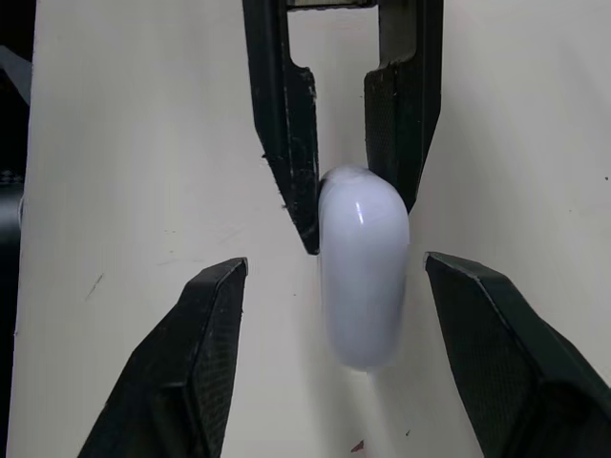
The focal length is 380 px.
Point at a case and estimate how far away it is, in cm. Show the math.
Position in the image: (364, 278)
Opposite edges: (320, 268), (407, 268)
Apparent size = 407 − 320 = 87 px
Physical size ≈ 2.1 cm
Distance = focal length × physical size / apparent size = 380 × 2.1 / 87 = 9.2 cm
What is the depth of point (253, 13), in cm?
8.5
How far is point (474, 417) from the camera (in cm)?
7.5
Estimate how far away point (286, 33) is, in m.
0.085
